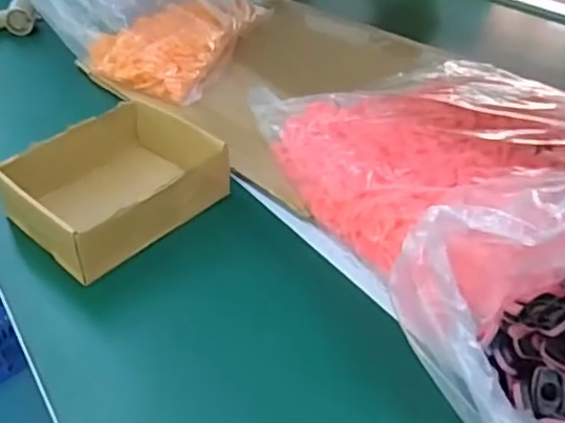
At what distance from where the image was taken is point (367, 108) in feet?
2.290

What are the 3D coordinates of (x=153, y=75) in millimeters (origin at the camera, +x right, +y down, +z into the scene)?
(-182, -191, 813)

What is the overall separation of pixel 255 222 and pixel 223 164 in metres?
0.073

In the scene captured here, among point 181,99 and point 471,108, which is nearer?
point 471,108

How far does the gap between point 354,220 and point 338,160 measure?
0.076 metres

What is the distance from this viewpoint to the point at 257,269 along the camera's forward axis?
595 mm

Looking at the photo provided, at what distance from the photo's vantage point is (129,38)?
854 millimetres

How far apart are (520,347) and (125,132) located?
475 mm

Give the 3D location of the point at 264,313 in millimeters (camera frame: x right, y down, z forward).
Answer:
(-19, 93, 560)

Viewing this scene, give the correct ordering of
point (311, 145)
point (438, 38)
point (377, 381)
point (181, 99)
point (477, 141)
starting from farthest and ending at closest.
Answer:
point (438, 38), point (181, 99), point (311, 145), point (477, 141), point (377, 381)

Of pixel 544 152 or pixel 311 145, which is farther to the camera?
pixel 311 145

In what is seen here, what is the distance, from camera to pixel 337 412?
47.7 cm

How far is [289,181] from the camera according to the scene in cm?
67.7

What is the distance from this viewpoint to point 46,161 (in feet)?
2.143

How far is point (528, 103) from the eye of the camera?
2.200 feet

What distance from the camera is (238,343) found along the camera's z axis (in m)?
0.542

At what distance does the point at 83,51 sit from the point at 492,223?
0.700 meters

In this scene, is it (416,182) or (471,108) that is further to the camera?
(471,108)

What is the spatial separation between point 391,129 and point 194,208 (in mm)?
226

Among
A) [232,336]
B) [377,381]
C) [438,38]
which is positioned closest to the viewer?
[377,381]

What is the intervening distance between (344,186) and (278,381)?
21.5 cm

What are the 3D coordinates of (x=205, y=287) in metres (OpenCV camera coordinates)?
(-0.077, 0.074, 0.587)

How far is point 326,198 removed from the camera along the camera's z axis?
63.4 centimetres
